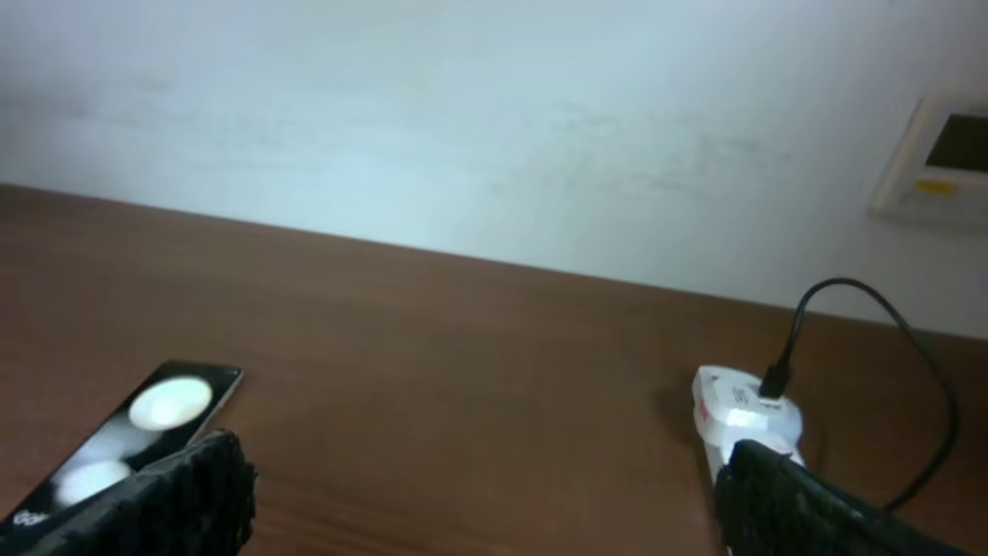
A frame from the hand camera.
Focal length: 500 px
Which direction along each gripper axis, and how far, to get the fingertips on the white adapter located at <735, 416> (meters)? It's 0.18 m right, 0.17 m down and 0.22 m forward.
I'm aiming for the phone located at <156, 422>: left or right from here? Pretty sure it's left.
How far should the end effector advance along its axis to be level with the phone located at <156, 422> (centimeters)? The phone located at <156, 422> is 22 cm ahead.
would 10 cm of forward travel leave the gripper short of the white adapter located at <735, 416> Yes.
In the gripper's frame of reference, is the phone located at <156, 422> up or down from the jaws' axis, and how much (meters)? The gripper's vertical error to the phone located at <156, 422>, expressed in its own frame, is 0.18 m down.
